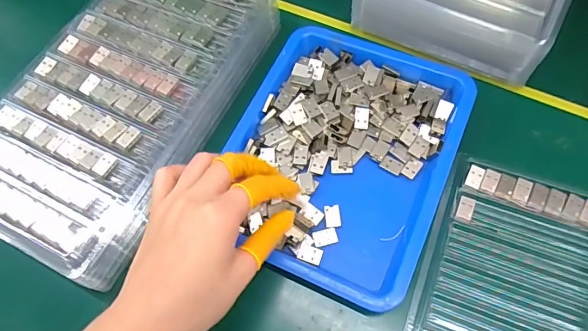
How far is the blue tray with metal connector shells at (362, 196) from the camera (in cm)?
34.7
